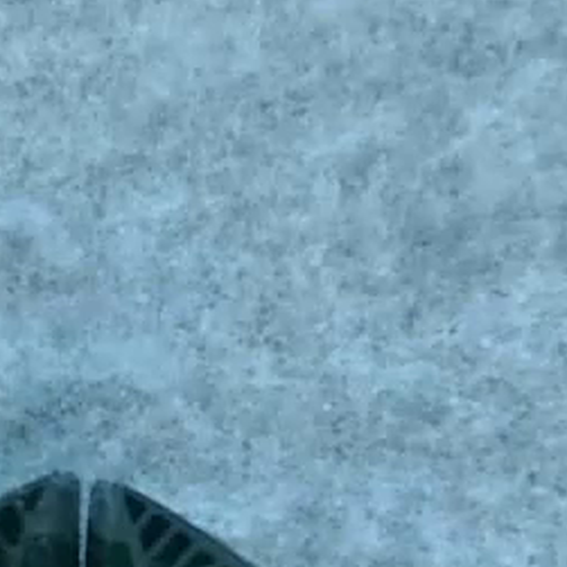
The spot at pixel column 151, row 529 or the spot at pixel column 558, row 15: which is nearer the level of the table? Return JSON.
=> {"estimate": "spot at pixel column 558, row 15"}
